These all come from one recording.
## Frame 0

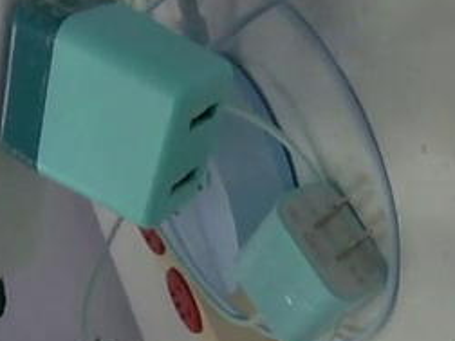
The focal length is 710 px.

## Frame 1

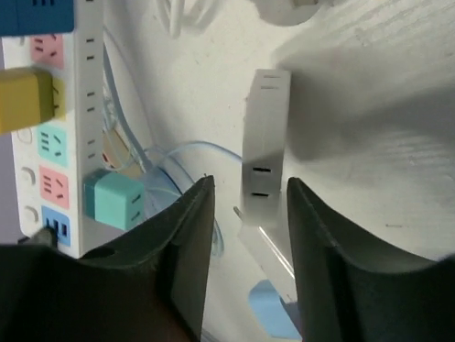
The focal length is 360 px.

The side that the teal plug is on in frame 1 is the left.
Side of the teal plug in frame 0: left.
